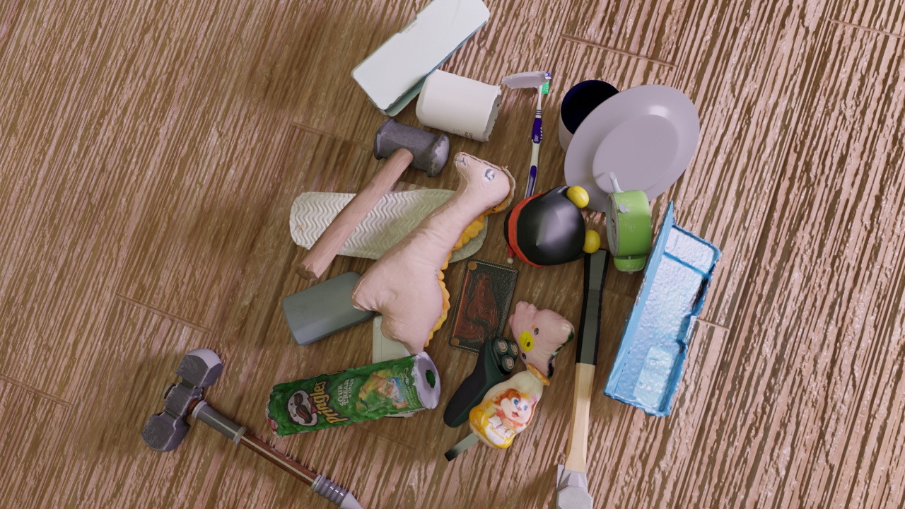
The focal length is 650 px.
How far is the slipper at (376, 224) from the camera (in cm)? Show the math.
Opposite edges: (288, 219), (488, 225)
Actual size across the view ~ 27.0 cm
Size in pixels = sqrt((488 - 288)**2 + (225 - 219)**2) = 200 px
Distance from the camera = focal length * actual size / size in pixels = 650 * 27.0 / 200 = 87.8 cm
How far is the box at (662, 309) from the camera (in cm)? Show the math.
Opposite edges: (693, 233), (635, 407)
Actual size across the view ~ 22.0 cm
Size in pixels = sqrt((693 - 635)**2 + (407 - 233)**2) = 183 px
Distance from the camera = focal length * actual size / size in pixels = 650 * 22.0 / 183 = 78.1 cm
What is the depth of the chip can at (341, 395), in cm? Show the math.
Opposite edges: (266, 416), (439, 377)
Actual size across the view ~ 22.8 cm
Size in pixels = sqrt((439 - 266)**2 + (416 - 377)**2) = 177 px
Distance from the camera = focal length * actual size / size in pixels = 650 * 22.8 / 177 = 83.7 cm
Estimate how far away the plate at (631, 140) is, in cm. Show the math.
Opposite edges: (567, 148), (696, 148)
Actual size across the view ~ 15.9 cm
Size in pixels = 696 - 567 = 129 px
Distance from the camera = focal length * actual size / size in pixels = 650 * 15.9 / 129 = 80.1 cm
